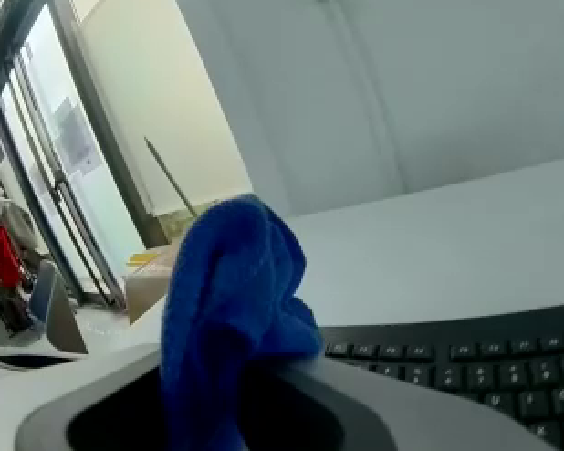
Prompt: How far is the surface at x=141, y=42 to the surface at x=4, y=106, in millimeters?
Response: 2244

Prompt: How far is the surface at x=94, y=278 to the surface at x=323, y=163, in millimeters?
Response: 2250

Prompt: How far is the surface at x=407, y=119 to the surface at x=364, y=53, in millimeters?
Response: 173

Prompt: Hey, which is nearer the camera, the surface at x=4, y=106 or the surface at x=323, y=163?
Response: surface at x=323, y=163

Prompt: hey which is further back, the surface at x=407, y=119 or the surface at x=146, y=212
Response: surface at x=146, y=212

Prompt: When you look at this photo, can you tell me which of the two, the surface at x=94, y=278 or the surface at x=141, y=42, is positioned farther away from the camera that took it?
Response: surface at x=94, y=278

